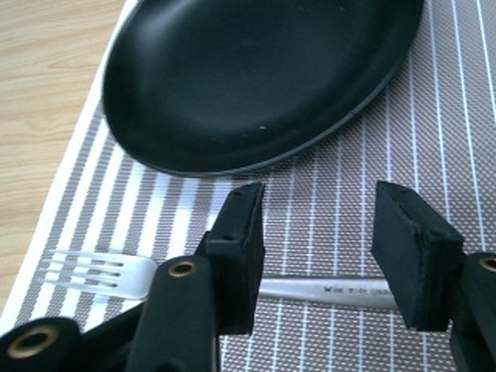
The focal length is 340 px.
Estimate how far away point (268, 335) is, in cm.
15.8
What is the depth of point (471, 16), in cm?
19.1
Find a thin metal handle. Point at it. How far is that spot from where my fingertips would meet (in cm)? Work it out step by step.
Where the fingertips would meet: at (319, 205), depth ≈ 11.2 cm
Thin metal handle: at (360, 292), depth ≈ 15.2 cm
Forward = object depth - fingertip depth = 15.2 - 11.2 = 4.0 cm
Right of the fingertips ≈ 2.2 cm
Down from the fingertips ≈ 4.2 cm
Distance = √(forward² + right² + down²) = √(4.0² + 2.2² + 4.2²) = 6.2 cm
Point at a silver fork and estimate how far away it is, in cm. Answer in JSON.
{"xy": [118, 275], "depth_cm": 19.6}
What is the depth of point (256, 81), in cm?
21.2
